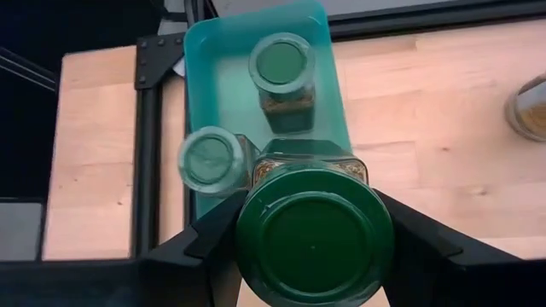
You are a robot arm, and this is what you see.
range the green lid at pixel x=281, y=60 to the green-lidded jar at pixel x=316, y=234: 5 in.
